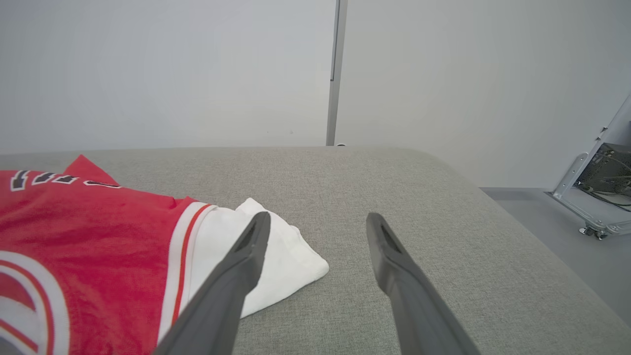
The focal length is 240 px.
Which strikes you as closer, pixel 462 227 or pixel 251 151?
pixel 462 227

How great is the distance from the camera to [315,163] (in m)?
0.368

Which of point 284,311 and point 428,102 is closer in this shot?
point 284,311

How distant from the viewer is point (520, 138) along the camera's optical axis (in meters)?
0.741

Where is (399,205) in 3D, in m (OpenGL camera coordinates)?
(0.104, -0.035, -0.296)

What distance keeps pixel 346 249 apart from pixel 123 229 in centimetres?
19.1

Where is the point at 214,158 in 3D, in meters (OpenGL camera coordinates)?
(-0.151, 0.027, -0.367)

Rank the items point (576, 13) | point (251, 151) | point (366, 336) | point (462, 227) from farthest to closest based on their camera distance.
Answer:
1. point (576, 13)
2. point (251, 151)
3. point (462, 227)
4. point (366, 336)

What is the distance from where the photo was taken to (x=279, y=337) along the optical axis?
0.566 feet

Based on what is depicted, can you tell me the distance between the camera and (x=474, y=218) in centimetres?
28.7

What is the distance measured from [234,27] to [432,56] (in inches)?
19.18

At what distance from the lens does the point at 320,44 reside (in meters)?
0.570

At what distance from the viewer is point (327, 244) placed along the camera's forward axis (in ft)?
0.783

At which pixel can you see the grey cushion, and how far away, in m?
(419, 187), 0.335 m

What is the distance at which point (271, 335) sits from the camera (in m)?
0.174

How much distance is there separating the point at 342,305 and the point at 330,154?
0.248 m

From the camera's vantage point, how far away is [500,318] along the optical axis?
18.8 centimetres

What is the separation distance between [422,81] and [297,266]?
62.9 cm
